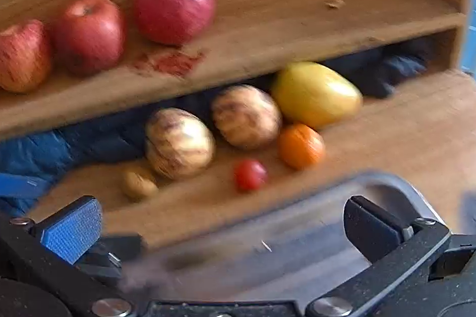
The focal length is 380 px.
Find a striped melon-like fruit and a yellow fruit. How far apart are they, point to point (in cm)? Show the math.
Striped melon-like fruit: at (180, 146), depth: about 27.6 cm
Yellow fruit: at (312, 94), depth: about 29.1 cm
Gap in the image plane: about 10.9 cm
Depth gap = 29.1 - 27.6 = 1.5 cm
Straight-line distance = sqrt(gap in the image plane^2 + depth gap^2) = sqrt(10.9^2 + 1.5^2) = 11.0 cm
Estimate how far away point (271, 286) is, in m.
0.220
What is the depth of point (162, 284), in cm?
23.0
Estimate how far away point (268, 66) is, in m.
0.299
